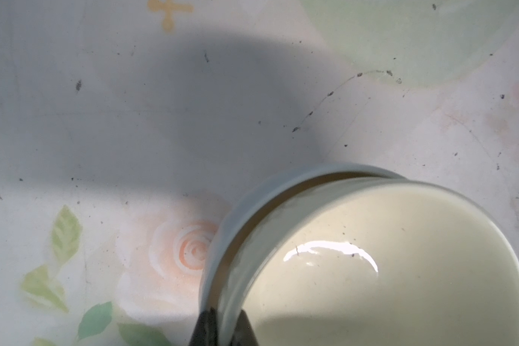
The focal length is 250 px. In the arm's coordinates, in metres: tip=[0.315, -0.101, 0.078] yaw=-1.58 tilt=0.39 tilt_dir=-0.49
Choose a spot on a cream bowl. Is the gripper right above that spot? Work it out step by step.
Cream bowl: at (378, 281)
Where the gripper would land: (204, 240)
Gap right in the picture ~ 0.080 m
Gap up in the picture ~ -0.004 m
Picture right, in the arm's axes = (cos(yaw), sin(yaw)) = (cos(-1.58), sin(-1.58)) = (-0.009, -1.000)
Picture up, in the arm's axes = (-sin(yaw), cos(yaw)) = (1.000, -0.009)
Move = gap right * picture right + gap up * picture up = 0.080 * (-0.009, -1.000) + (-0.004) * (1.000, -0.009) = (-0.005, -0.080) m
Goal = tip + move = (0.315, -0.101) + (-0.005, -0.080) = (0.310, -0.181) m
Length of the move = sqrt((-0.005)**2 + (-0.080)**2) = 0.080 m
Lined up (within 0.02 m)? 0.080 >= 0.02, so no
